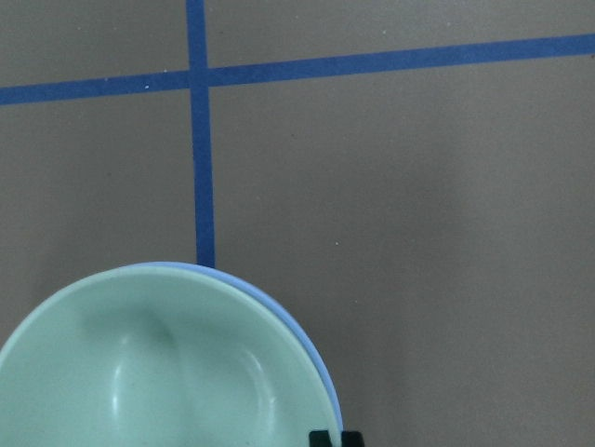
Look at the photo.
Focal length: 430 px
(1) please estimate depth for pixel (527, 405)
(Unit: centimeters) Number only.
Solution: 20.8
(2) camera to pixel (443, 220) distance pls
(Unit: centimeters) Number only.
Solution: 21.5
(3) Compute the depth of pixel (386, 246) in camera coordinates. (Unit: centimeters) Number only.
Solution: 21.7
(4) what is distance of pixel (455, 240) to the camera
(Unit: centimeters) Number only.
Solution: 21.4
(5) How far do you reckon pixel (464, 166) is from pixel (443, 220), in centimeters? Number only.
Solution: 2.9
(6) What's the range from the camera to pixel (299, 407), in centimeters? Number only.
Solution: 19.2
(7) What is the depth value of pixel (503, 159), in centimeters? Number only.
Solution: 21.3
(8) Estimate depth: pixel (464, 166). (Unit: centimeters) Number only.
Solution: 21.4
